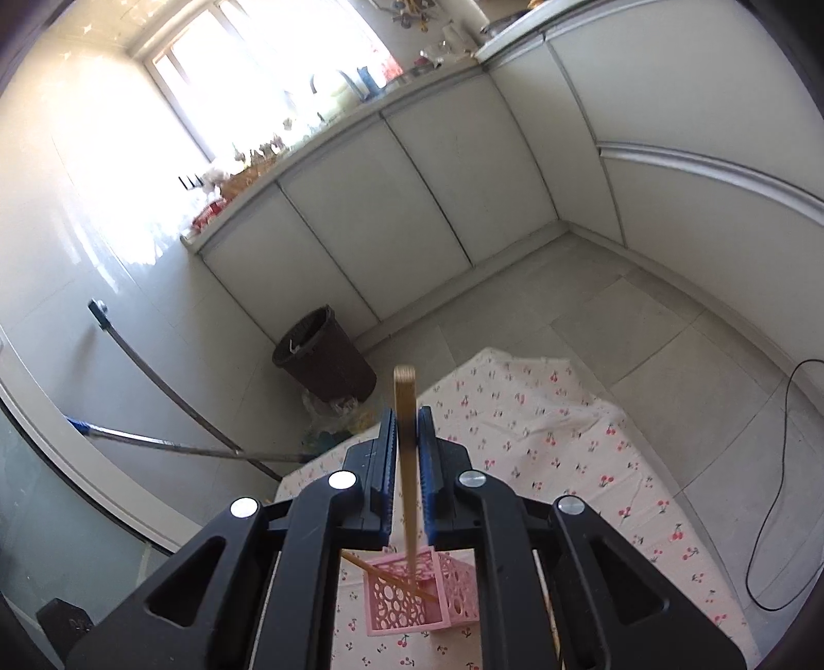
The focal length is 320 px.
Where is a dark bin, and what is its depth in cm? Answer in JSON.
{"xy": [315, 352], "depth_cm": 91.0}
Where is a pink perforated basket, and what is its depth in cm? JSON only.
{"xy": [393, 613], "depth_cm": 20.7}
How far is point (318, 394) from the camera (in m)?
1.01
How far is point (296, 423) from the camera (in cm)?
104.2
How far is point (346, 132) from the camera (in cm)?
83.5
